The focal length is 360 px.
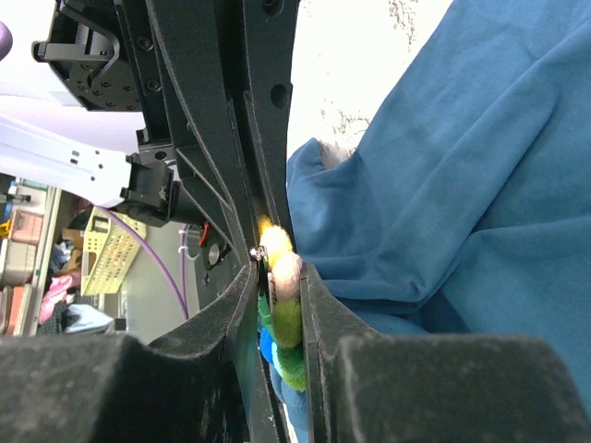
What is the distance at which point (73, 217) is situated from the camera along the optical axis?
8.205 ft

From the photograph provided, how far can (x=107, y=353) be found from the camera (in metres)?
0.037

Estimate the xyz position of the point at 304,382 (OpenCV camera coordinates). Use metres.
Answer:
(0.002, 0.063, 0.143)

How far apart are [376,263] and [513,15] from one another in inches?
7.59

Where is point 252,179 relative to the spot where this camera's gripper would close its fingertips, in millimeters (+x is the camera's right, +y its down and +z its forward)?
(-14, -39, 5)

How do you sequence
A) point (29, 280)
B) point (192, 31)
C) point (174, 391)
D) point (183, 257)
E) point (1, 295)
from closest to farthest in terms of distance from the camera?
point (174, 391) < point (192, 31) < point (183, 257) < point (1, 295) < point (29, 280)

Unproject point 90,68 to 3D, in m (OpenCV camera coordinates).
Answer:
(-0.134, -0.100, 0.230)

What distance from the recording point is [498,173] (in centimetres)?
21.4

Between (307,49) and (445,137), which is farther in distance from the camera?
(307,49)

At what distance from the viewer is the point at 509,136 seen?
0.210 m

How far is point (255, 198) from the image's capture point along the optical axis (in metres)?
0.155

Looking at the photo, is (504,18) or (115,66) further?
(504,18)

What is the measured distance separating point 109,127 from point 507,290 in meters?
0.766

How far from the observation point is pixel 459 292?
23.6cm

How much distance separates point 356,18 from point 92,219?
2.732 ft

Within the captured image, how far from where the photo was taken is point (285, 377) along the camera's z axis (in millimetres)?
143

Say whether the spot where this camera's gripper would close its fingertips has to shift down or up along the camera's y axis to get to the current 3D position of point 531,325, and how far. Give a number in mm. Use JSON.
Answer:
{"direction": "down", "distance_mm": 37}

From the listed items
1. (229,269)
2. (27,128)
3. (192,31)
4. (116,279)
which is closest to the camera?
(192,31)

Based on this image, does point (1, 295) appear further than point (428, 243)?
Yes

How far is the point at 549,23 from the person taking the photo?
22.1cm

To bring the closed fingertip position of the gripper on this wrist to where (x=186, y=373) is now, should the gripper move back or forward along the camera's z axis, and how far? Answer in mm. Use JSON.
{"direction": "back", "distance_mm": 99}

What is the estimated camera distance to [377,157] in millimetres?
314

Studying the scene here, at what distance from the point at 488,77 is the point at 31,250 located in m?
2.520

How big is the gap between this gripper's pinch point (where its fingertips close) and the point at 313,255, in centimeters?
11.1

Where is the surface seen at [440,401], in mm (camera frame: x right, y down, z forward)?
(12, 15, 30)

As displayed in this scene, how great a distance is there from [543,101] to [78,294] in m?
2.272

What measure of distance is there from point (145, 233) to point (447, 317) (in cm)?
74.9
